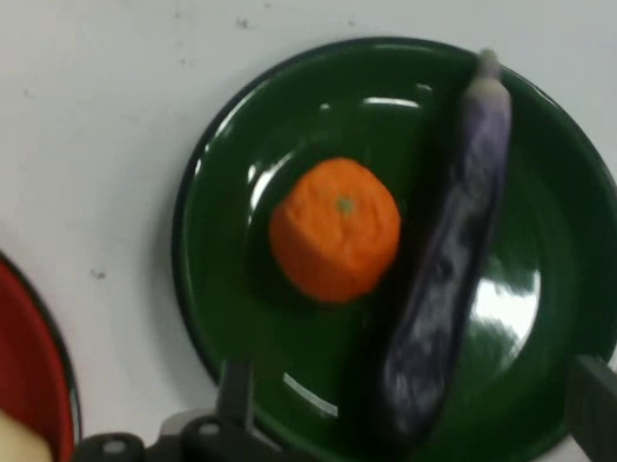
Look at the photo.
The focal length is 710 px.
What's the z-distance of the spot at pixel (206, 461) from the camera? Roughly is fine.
0.12 metres

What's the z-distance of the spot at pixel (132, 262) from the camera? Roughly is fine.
0.35 metres

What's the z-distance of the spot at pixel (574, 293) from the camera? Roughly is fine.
0.36 metres

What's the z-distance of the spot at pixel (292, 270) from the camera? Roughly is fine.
0.33 metres

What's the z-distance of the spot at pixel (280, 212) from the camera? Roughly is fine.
0.33 metres

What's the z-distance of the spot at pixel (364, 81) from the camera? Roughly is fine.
0.38 metres

